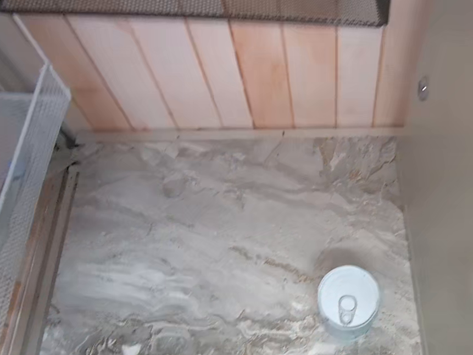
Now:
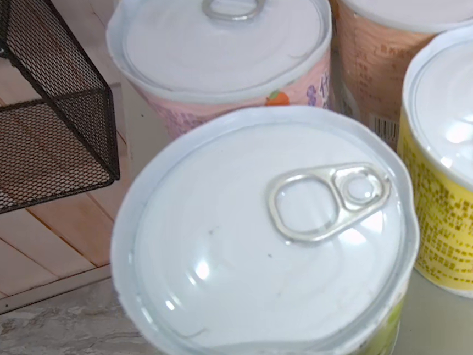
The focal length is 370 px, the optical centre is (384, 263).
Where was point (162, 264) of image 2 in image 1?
out of view
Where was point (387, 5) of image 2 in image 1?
out of view
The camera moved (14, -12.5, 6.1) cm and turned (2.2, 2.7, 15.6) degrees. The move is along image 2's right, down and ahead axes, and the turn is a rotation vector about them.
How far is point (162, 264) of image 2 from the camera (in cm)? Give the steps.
In image 1: out of view, so can't triangulate
Depth: about 8.9 cm
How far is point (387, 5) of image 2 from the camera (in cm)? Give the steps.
In image 1: out of view, so can't triangulate
Depth: about 13.8 cm
